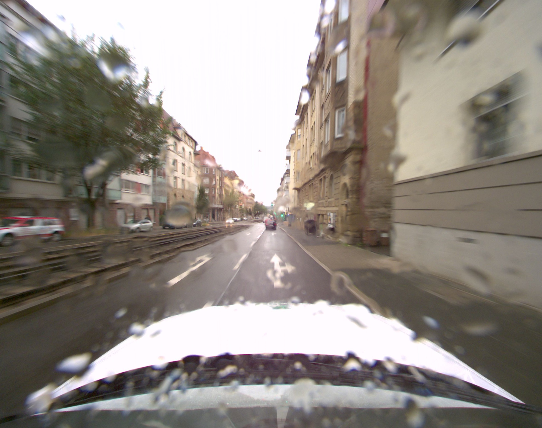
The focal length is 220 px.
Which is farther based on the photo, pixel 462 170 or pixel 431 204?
pixel 431 204

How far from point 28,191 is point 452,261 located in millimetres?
25678

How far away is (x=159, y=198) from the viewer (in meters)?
35.1

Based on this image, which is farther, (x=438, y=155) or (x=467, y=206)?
(x=438, y=155)

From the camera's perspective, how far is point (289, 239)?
54.3ft

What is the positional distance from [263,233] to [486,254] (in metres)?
19.8

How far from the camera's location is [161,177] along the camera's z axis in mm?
35562

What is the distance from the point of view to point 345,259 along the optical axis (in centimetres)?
792

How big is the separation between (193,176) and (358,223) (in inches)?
1851

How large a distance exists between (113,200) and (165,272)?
2522 centimetres

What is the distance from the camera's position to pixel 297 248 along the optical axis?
36.7 ft

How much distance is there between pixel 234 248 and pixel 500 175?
9.97m

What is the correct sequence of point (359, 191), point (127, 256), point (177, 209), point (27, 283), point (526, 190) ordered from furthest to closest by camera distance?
point (177, 209) → point (359, 191) → point (127, 256) → point (27, 283) → point (526, 190)

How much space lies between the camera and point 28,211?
667 inches

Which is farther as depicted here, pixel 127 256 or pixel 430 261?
pixel 127 256

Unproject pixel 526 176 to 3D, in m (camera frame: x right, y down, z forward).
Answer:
(4.11, -0.60, 3.60)

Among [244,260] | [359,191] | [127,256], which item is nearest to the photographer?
[244,260]

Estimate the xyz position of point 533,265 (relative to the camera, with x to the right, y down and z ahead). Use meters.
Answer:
(4.14, 0.81, 3.49)

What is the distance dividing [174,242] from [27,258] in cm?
662

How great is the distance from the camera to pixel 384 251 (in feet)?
31.0

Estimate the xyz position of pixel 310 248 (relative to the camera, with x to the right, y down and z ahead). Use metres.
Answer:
(1.93, 1.71, 10.95)

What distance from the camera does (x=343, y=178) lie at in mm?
13473

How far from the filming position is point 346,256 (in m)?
8.44
